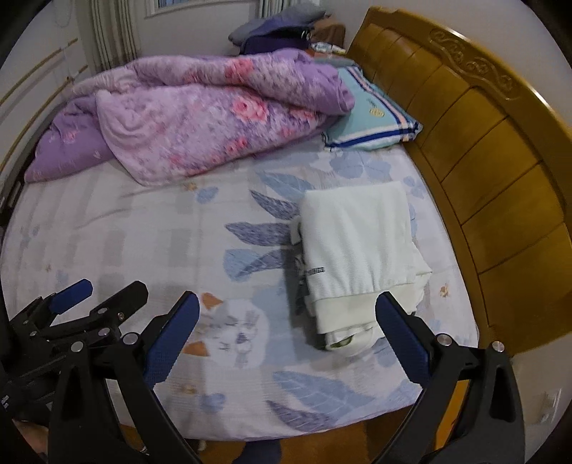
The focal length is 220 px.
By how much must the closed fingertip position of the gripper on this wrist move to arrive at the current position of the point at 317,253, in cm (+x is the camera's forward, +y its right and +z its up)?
(28.4, 5.9, -0.3)

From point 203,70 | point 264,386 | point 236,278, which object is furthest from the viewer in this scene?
point 203,70

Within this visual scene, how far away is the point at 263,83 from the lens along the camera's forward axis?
555mm

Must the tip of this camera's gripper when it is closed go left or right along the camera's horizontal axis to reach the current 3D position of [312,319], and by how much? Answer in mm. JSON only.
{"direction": "right", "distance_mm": 61}

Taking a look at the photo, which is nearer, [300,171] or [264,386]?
[264,386]

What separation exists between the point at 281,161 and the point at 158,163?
405 mm

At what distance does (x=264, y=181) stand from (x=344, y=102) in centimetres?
37.7

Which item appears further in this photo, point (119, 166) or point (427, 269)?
point (119, 166)

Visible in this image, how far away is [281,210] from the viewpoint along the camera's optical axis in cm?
61.4

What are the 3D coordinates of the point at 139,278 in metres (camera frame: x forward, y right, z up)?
(0.476, -0.379, -0.118)

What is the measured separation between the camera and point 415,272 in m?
0.427

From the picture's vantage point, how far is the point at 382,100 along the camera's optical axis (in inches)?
31.19

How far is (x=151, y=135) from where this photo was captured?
0.601 meters

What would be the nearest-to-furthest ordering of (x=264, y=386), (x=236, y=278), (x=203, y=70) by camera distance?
(x=264, y=386) < (x=236, y=278) < (x=203, y=70)

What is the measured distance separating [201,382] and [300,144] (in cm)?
78.4

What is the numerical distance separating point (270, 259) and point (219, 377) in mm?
315

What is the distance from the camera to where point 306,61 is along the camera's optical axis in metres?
0.594

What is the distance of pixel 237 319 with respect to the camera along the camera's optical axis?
1.541 ft

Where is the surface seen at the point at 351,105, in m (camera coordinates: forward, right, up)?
(0.652, 0.227, 0.440)

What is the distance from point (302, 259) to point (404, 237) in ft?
0.761

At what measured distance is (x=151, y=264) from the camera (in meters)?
0.499

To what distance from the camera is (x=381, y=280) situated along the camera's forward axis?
40.2 cm

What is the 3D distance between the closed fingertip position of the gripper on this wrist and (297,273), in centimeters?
40.7

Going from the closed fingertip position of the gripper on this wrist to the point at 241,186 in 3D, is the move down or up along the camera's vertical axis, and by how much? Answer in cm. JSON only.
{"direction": "up", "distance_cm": 17.6}

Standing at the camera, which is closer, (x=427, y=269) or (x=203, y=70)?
(x=427, y=269)

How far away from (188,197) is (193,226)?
3.96 inches

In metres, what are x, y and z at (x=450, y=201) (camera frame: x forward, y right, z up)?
(0.600, 0.565, 0.110)
